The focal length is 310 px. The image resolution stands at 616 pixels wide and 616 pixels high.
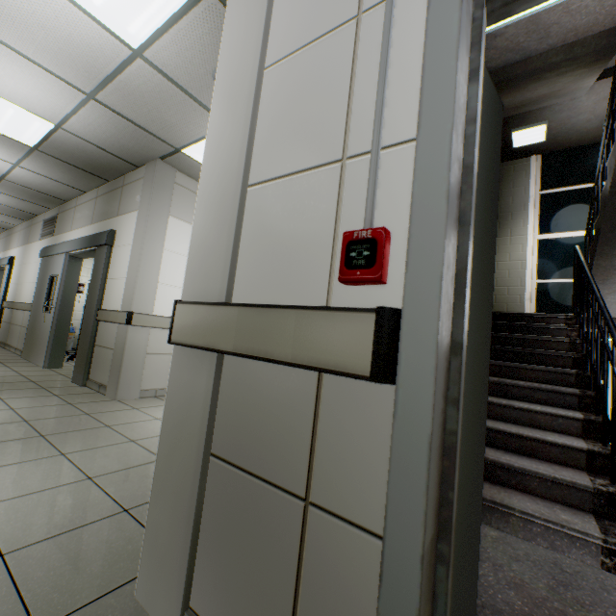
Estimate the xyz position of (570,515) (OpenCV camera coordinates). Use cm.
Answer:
(159, 126, 187)

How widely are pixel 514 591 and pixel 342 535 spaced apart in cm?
132

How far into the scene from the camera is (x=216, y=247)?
3.98ft

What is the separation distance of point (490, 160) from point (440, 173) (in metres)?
0.58

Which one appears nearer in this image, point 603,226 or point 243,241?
point 243,241

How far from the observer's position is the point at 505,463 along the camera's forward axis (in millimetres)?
2188

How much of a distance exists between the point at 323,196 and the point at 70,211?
7258mm

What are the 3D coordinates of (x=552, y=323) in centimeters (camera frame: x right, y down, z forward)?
(323, 21, 407)

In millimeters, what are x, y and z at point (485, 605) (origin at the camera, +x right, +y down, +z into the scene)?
(766, 1285, 1328)

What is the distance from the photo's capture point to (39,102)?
3.38 m

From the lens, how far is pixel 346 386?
0.83 m

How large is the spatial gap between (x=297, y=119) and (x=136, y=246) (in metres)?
3.91

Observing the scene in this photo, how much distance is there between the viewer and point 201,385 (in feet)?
3.73

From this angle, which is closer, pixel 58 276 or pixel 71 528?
pixel 71 528

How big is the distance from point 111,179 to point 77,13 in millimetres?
3133

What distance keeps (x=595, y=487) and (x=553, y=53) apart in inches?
125

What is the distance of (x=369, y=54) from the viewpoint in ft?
3.13

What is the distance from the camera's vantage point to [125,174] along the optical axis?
4.88 m

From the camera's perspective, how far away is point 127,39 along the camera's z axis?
250cm

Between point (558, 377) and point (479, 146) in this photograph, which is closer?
point (479, 146)

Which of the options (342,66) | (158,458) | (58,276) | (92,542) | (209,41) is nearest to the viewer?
(342,66)

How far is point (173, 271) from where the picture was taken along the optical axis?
179 inches

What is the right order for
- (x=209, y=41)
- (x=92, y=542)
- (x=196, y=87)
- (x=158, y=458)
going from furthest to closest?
1. (x=196, y=87)
2. (x=209, y=41)
3. (x=92, y=542)
4. (x=158, y=458)
